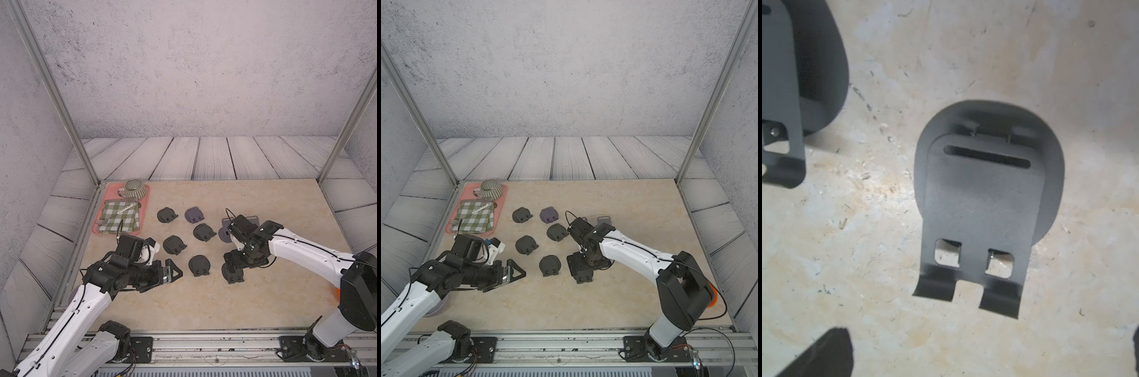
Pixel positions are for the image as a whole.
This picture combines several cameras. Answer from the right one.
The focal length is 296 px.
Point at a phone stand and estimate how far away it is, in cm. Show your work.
Pixel: (982, 205)
Endpoints: (964, 281), (1004, 102)
Apparent span = √((1004 − 964)² + (281 − 102)²) = 183 px
Real span ≈ 9.2 cm
Distance = focal length × real span / apparent span = 296 × 9.2 / 183 = 14.9 cm
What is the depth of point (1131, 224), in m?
0.160
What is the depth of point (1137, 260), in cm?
16.6
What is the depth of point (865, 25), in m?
0.145
